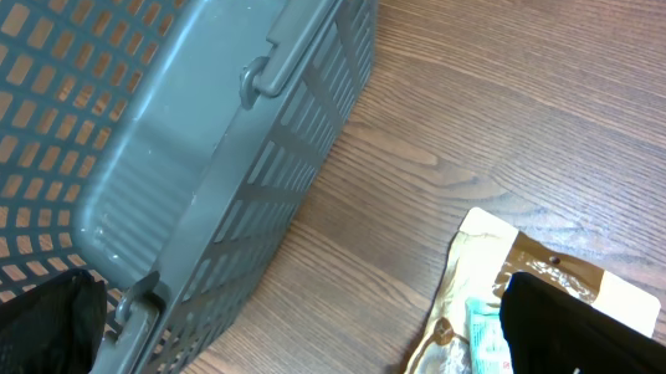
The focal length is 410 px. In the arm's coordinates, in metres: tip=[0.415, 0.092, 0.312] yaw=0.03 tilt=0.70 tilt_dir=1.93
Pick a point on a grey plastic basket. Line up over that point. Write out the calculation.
Grey plastic basket: pixel (132, 62)
Going straight down, the gripper lands at: (373, 248)
Gap right in the picture ≈ -0.248 m
Gap up in the picture ≈ 0.195 m
Picture right, in the arm's axes = (cos(yaw), sin(yaw)) = (cos(0.03), sin(0.03)) = (1.000, 0.030)
Picture up, in the arm's axes = (-sin(yaw), cos(yaw)) = (-0.030, 1.000)
Move = gap right × picture right + gap up × picture up = -0.248 × (1.000, 0.030) + 0.195 × (-0.030, 1.000) = (-0.254, 0.188) m
Target = tip + move = (0.415, 0.092) + (-0.254, 0.188) = (0.161, 0.280) m
Distance to move = √((-0.254)² + 0.188²) = 0.316 m
Lined up to begin with (within 0.02 m)? 0.316 ≥ 0.02, so no
